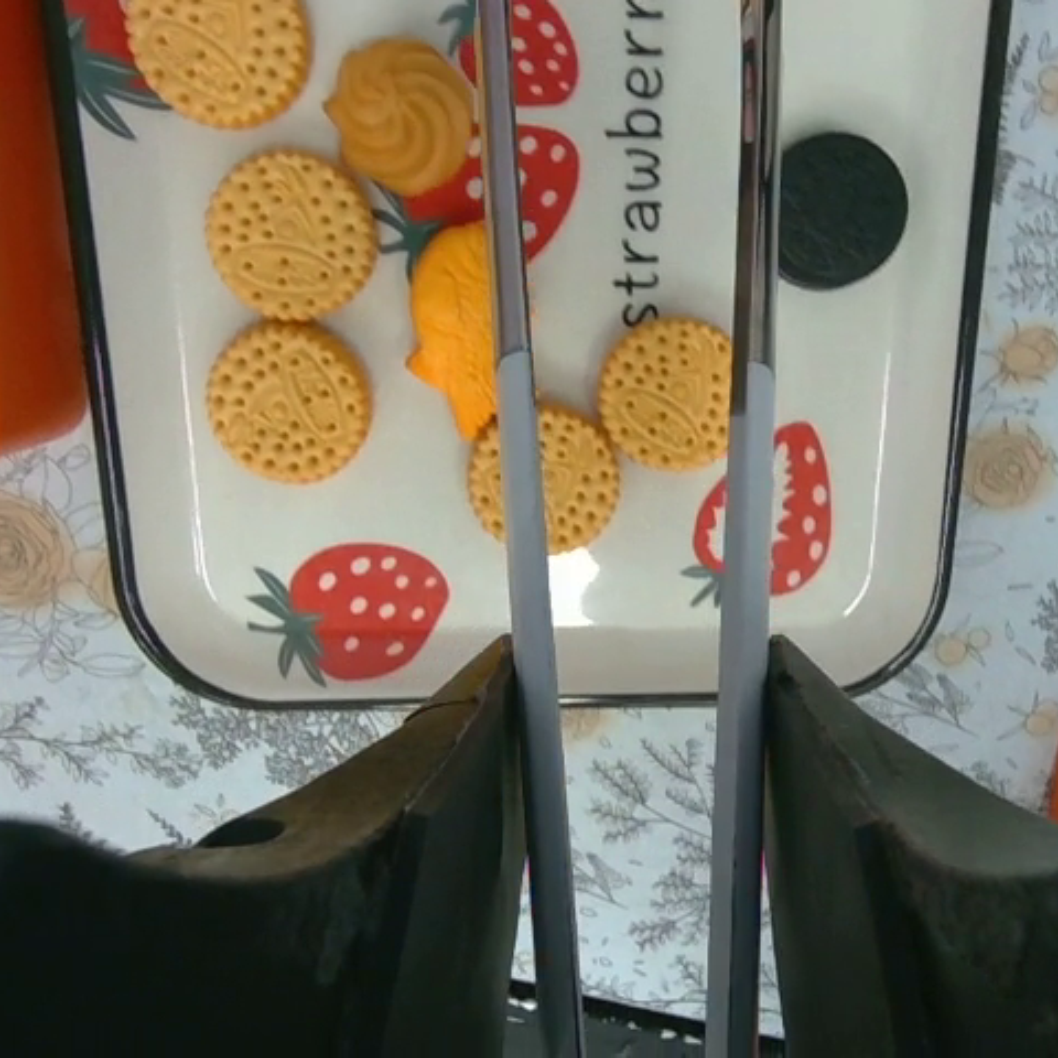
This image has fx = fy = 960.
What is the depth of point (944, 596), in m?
0.327
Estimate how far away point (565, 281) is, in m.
0.293
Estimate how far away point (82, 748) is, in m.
0.324
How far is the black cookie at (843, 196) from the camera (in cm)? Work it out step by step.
Actual size ≈ 4.4 cm
Edge pixels: (841, 288), (845, 134)
Size in the image = √((845 - 841)² + (288 - 134)²) = 154 px
Depth = focal length × actual size / size in the image = 960 × 4.4 / 154 = 27.4 cm
